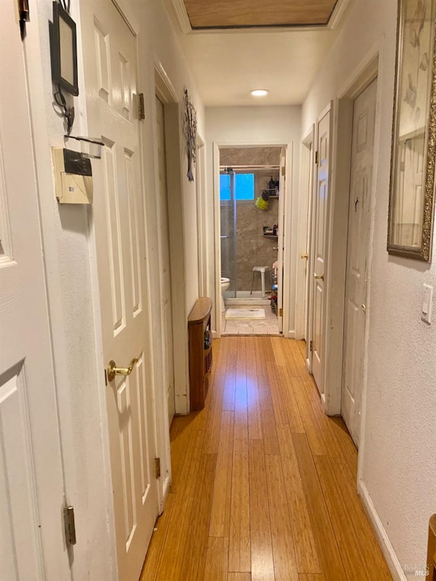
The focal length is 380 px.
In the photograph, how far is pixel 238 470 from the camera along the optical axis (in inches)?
85.7

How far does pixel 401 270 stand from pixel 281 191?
311 centimetres

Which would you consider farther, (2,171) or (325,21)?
(325,21)

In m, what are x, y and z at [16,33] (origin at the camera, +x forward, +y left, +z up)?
(0.70, 0.37, 0.47)

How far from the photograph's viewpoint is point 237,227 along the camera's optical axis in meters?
6.55

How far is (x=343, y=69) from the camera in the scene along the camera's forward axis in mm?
2299

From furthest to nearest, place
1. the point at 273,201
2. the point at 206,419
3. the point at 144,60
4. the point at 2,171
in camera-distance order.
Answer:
1. the point at 273,201
2. the point at 206,419
3. the point at 144,60
4. the point at 2,171

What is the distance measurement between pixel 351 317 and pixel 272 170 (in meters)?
4.40

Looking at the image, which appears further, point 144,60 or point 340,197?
point 340,197

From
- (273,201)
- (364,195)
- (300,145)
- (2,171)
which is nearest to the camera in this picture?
(2,171)

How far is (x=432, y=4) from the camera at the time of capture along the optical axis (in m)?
1.16

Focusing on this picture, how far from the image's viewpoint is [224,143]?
4.11m

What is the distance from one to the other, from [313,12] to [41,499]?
2588 mm

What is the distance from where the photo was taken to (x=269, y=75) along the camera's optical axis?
3088 millimetres

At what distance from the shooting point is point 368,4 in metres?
1.78

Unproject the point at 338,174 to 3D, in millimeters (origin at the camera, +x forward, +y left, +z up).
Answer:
(2469, -778, 749)

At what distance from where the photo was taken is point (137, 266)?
1494 millimetres

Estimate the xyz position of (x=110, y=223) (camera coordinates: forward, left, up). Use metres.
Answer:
(1.20, 0.34, 0.21)

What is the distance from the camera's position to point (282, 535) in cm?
172

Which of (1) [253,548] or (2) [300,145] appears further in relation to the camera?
(2) [300,145]

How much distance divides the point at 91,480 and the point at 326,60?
298cm

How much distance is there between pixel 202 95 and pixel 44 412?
3530mm

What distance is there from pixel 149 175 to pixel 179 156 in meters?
0.91
